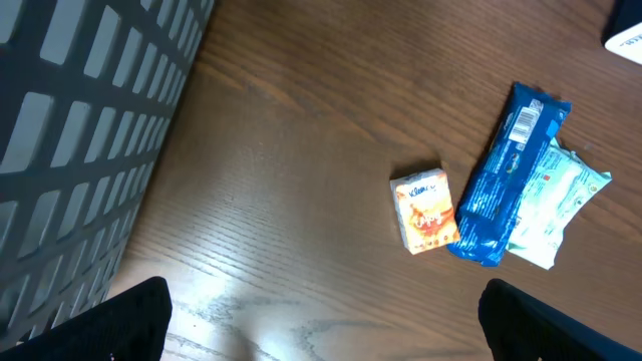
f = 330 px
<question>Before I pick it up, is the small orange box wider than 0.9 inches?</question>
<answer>Yep.</answer>
